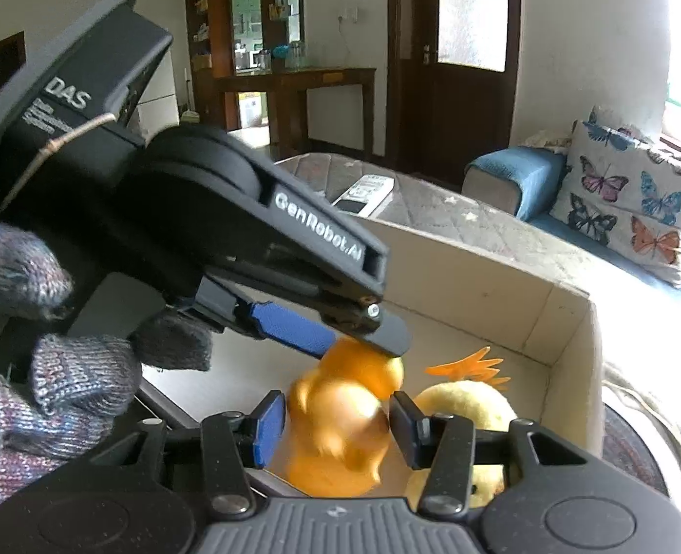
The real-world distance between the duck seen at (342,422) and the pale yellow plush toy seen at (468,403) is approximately 5.5 cm.
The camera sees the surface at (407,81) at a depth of 207.6 cm.
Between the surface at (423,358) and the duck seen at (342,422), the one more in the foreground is the duck seen at (342,422).
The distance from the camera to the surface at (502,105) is 165.0 cm.
